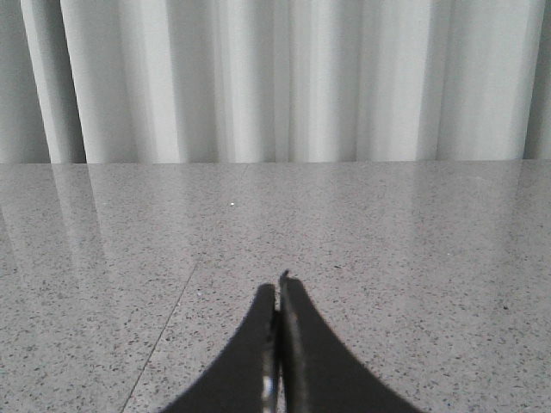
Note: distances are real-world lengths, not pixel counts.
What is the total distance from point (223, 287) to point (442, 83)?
1.748 ft

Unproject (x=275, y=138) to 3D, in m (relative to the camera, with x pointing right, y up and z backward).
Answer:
(0.004, 0.099, -0.725)

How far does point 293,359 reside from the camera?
0.080m

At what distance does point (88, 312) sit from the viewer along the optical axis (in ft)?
1.019

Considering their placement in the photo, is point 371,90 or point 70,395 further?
point 371,90

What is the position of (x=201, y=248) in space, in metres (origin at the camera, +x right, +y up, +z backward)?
(-0.069, -0.050, -0.406)

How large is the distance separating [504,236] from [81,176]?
0.572m

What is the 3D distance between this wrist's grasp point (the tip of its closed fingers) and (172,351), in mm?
178

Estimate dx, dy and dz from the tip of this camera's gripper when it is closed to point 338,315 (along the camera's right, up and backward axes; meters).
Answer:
(0.043, -0.052, -0.183)

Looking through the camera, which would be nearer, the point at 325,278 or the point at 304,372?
the point at 304,372

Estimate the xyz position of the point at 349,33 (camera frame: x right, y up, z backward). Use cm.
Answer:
(11.8, 25.2, -65.7)

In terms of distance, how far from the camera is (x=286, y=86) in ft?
2.294

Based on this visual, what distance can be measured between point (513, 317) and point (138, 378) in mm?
248

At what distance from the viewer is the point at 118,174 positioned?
0.662 m

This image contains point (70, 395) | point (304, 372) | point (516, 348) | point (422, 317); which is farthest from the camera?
point (422, 317)

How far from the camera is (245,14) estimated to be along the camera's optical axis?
64.1 cm

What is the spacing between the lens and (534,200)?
1.667 ft

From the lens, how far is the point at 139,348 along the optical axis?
0.272 meters

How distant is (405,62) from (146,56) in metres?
0.408

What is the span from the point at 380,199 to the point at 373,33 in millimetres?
294

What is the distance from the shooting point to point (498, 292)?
0.322 meters

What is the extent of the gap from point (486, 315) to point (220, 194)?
35.1 centimetres

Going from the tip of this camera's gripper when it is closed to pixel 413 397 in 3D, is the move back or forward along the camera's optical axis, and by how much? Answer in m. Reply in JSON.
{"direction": "forward", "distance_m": 0.112}

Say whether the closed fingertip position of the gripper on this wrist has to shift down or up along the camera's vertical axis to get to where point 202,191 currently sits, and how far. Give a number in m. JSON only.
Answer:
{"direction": "up", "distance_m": 0.039}

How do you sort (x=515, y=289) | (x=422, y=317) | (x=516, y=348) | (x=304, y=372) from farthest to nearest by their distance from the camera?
(x=515, y=289) > (x=422, y=317) > (x=516, y=348) > (x=304, y=372)

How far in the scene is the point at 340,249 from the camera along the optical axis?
1.296 ft

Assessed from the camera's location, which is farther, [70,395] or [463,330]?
[463,330]
